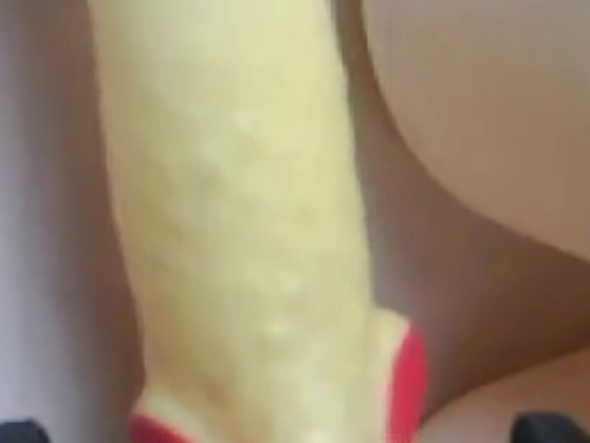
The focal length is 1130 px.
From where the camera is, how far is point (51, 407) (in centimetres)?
14.5

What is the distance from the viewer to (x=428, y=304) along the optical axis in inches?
7.26

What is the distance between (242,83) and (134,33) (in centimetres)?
1.1

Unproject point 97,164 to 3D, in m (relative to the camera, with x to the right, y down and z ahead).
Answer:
(-0.025, -0.007, 0.141)

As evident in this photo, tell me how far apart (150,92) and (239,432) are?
0.036 metres

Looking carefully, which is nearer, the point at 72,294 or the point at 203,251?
the point at 203,251

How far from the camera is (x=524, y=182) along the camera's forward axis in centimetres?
14.5

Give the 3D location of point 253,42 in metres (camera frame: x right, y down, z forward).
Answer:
(-0.004, -0.017, 0.105)

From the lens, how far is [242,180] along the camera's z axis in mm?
110

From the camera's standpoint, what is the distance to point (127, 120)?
11.0 cm

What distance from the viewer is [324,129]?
0.369 ft

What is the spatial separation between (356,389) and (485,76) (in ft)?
0.144

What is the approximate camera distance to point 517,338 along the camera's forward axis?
201 millimetres

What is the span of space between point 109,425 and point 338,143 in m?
0.059

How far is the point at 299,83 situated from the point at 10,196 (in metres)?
0.044

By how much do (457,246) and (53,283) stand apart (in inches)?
2.84

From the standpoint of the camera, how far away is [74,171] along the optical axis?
0.455 feet

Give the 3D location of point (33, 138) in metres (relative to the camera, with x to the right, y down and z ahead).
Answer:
(-0.031, -0.010, 0.134)

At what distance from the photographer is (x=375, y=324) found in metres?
0.120

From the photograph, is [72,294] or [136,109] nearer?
[136,109]
